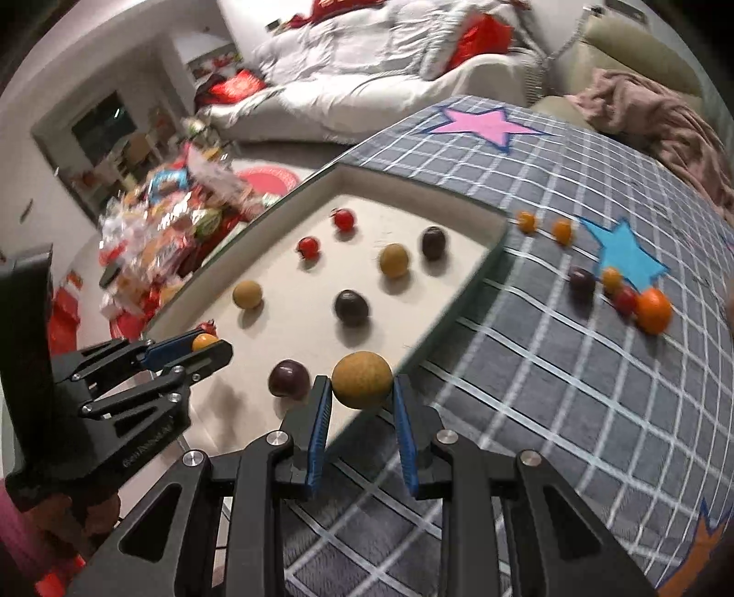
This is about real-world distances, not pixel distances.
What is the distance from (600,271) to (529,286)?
0.084 m

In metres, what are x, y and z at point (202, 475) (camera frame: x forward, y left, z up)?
(0.057, 0.041, -0.042)

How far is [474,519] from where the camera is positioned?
45mm

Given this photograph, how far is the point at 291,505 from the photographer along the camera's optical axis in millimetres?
148

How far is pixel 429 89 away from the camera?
77.2 cm

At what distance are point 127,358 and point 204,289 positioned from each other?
12.3cm

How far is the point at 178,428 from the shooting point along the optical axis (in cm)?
10.6

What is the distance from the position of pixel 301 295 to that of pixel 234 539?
20.6cm

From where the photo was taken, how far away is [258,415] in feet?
0.605

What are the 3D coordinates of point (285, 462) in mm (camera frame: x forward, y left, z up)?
(70, 21, -42)

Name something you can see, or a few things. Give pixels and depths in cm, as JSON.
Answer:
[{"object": "tan round fruit", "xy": [361, 379], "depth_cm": 11.2}, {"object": "grey checked cloth", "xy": [550, 368], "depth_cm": 15.8}]

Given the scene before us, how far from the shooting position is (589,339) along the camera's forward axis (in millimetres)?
158

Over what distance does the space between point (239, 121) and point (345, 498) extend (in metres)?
2.405

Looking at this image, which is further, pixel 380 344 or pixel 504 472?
pixel 380 344

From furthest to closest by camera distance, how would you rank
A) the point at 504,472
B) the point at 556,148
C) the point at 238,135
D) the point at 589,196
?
the point at 238,135
the point at 556,148
the point at 589,196
the point at 504,472

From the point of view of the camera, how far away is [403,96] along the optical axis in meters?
0.862

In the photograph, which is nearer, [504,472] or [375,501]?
[504,472]

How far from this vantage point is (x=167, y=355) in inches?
6.35
